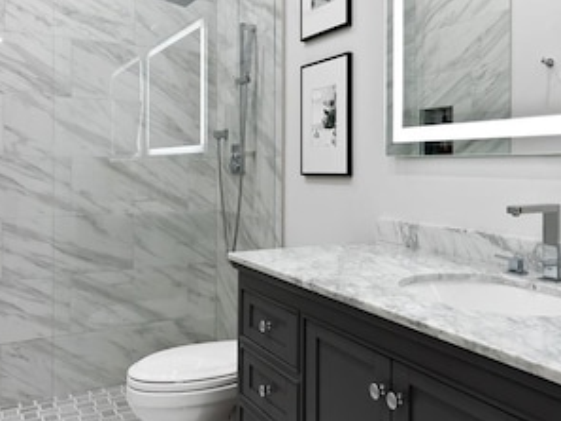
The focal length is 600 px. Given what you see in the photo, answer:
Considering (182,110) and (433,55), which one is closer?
(433,55)

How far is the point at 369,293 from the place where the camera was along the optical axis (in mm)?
1208

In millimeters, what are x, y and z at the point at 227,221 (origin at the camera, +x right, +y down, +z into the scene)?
(-252, 52, 3019)

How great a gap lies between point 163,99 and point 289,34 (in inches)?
27.7

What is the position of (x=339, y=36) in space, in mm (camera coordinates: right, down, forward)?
(223, -651, 2206)

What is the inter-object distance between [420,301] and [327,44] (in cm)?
141

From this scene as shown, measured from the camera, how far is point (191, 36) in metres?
2.84

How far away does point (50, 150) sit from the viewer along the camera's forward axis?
9.65 feet

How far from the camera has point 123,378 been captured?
122 inches

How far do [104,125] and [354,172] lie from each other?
139 centimetres

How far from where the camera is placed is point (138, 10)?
291 cm

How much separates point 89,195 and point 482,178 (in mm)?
2008

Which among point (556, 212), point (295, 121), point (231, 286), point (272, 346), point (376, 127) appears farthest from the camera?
point (231, 286)

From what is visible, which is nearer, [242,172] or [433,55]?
[433,55]

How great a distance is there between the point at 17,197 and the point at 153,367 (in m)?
1.23

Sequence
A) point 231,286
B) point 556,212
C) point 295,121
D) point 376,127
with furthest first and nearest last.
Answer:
point 231,286
point 295,121
point 376,127
point 556,212

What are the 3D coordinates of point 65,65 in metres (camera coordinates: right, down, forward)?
(-1.01, -0.70, 2.93)

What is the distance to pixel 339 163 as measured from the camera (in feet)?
7.24

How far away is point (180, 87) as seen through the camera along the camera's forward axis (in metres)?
2.83

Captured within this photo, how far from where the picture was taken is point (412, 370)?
107 centimetres

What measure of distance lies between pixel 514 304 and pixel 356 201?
89 centimetres

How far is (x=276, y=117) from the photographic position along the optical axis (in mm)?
2629
